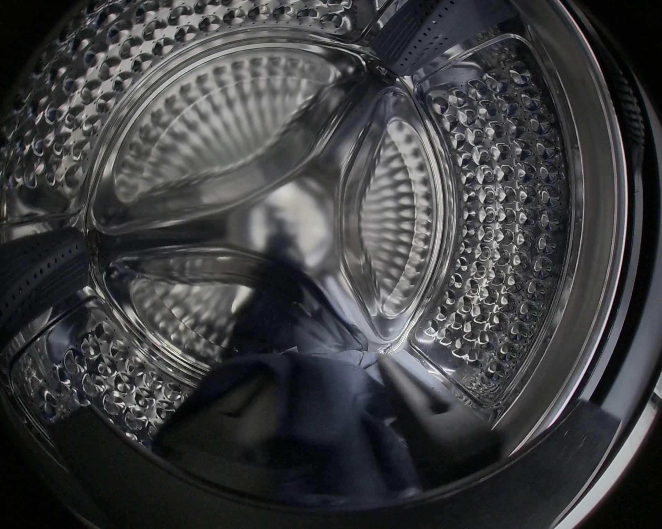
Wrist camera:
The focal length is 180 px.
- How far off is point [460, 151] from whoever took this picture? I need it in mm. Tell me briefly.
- Point [460, 151] sits about 194 mm away.
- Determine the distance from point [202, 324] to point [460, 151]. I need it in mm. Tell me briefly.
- ~412 mm
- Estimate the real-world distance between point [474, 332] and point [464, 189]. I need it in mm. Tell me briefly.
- Around 208 mm, point to point.
